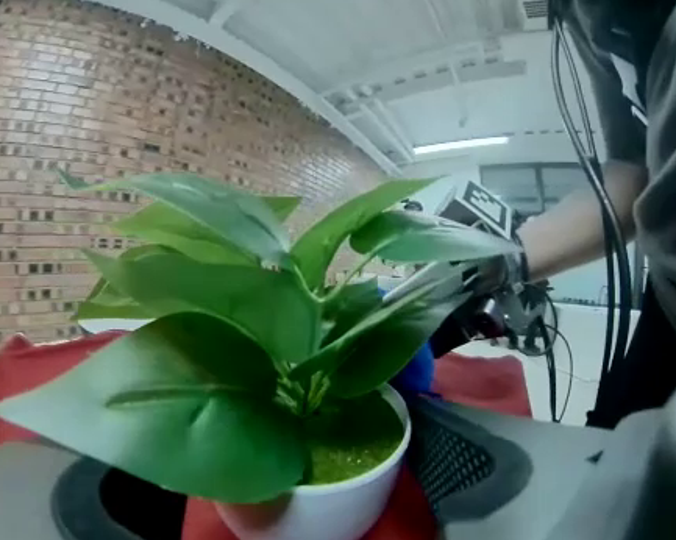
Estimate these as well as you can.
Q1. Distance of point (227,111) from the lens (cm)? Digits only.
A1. 155.1

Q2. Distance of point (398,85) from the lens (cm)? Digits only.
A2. 262.1

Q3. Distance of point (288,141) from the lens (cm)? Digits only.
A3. 213.3

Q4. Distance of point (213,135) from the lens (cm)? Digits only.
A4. 147.5

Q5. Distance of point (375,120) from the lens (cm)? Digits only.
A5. 294.5

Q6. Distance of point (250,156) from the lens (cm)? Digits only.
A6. 177.6

